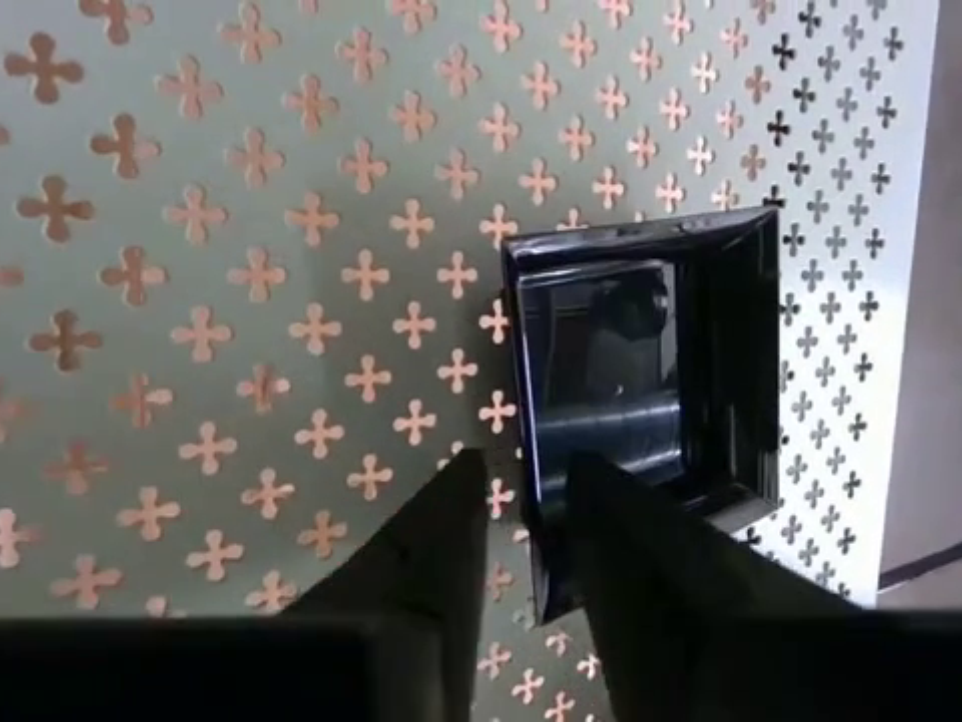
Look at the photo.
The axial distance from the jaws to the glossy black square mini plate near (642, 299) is 3 cm.
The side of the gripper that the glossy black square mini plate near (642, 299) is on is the right.
